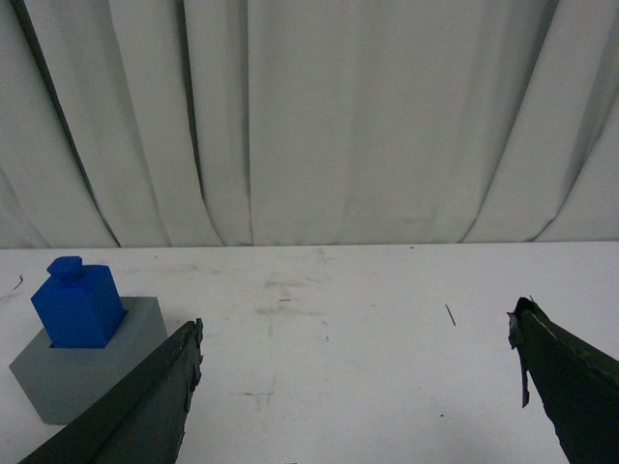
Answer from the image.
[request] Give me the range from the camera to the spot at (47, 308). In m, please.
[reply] 0.307 m
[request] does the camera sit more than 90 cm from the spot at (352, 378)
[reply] no
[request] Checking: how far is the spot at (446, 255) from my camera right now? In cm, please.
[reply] 59.2 cm
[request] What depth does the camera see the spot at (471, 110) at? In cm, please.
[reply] 48.6 cm
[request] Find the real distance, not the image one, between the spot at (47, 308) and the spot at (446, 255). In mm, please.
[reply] 509 mm
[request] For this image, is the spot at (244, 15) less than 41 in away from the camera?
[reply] yes
